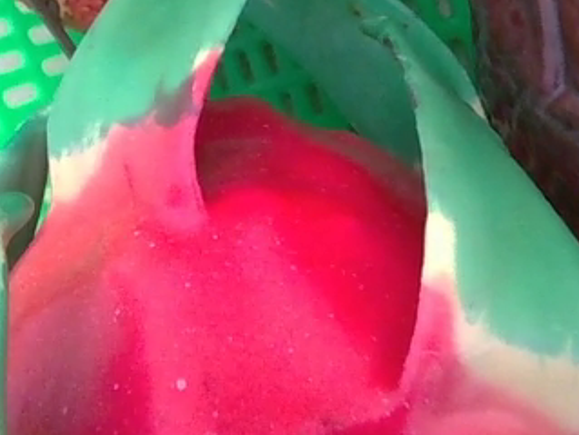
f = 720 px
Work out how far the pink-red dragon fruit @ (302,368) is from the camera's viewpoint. approximately 7.6 cm
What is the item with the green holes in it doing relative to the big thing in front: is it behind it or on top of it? Behind it
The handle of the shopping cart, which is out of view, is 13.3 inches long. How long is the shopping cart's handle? The shopping cart's handle is 13.3 inches long.
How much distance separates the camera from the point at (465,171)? approximately 8.2 cm
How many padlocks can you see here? None
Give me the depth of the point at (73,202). approximately 8.7 cm
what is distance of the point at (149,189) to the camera approximately 8.3 cm
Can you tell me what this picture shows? It's a close-up of a pink-red dragon fruit with green-tipped scales, with a bright green plastic basket behind it.
